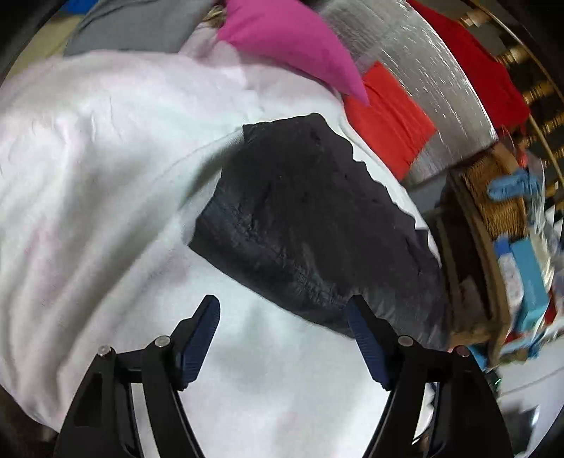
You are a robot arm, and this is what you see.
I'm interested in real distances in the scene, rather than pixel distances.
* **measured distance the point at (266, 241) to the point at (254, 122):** 22.6 centimetres
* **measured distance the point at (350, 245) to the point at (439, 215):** 116.7 centimetres
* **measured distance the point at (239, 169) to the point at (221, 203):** 3.6 centimetres
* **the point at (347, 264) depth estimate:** 19.0 centimetres
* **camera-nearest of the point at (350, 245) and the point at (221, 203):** the point at (221, 203)
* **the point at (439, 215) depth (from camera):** 99.8 centimetres
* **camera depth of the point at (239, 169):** 16.4 centimetres
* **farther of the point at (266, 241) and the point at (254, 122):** the point at (254, 122)
